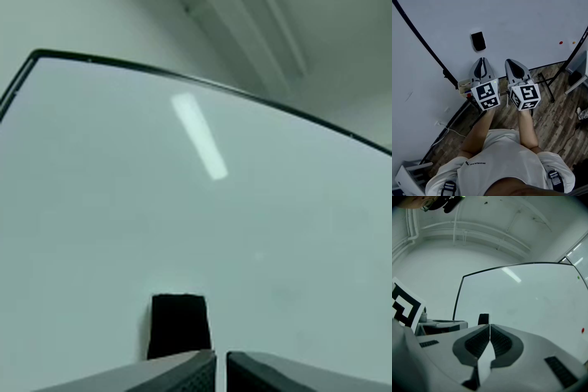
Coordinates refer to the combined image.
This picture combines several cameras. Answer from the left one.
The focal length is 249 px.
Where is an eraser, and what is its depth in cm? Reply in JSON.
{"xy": [177, 326], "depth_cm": 21.9}
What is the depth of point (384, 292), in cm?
36.8
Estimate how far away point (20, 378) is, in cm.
16.9
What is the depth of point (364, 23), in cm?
163.1
